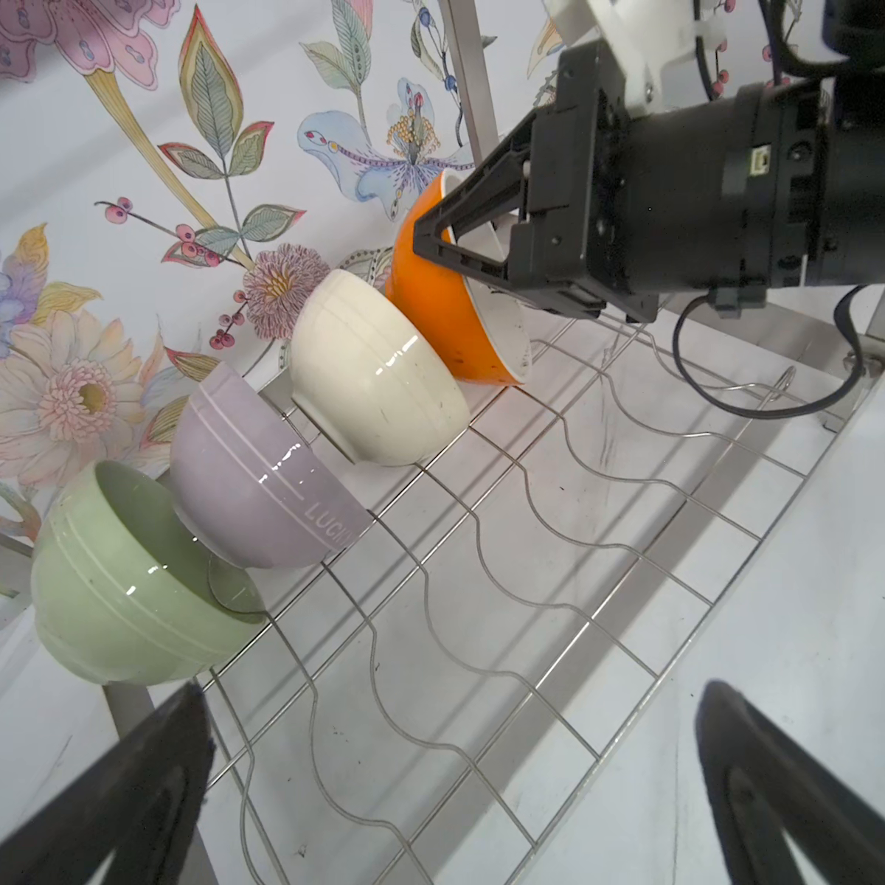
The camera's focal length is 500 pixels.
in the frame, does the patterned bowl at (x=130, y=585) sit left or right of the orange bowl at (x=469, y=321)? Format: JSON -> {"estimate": "left"}
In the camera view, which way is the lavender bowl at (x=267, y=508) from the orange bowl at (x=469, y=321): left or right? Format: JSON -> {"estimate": "left"}
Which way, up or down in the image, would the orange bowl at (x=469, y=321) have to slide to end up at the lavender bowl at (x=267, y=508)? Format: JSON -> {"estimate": "down"}
